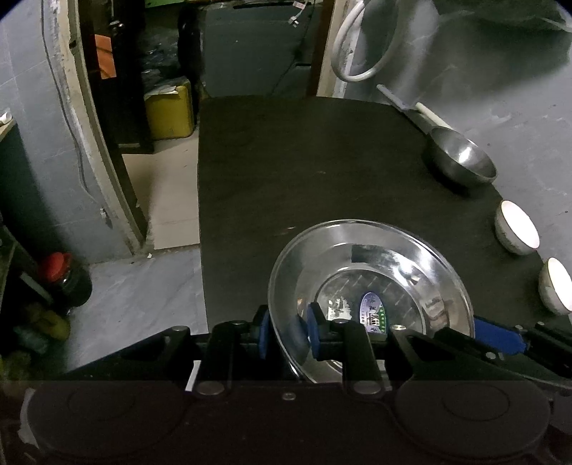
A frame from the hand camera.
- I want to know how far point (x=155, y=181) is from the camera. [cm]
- 130.3 cm
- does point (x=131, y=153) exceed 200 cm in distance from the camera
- nope
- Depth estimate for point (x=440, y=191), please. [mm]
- 330 mm
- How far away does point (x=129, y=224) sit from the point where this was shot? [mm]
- 907 mm
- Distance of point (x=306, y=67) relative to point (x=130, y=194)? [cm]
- 86.8 cm
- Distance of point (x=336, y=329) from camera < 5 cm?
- nope
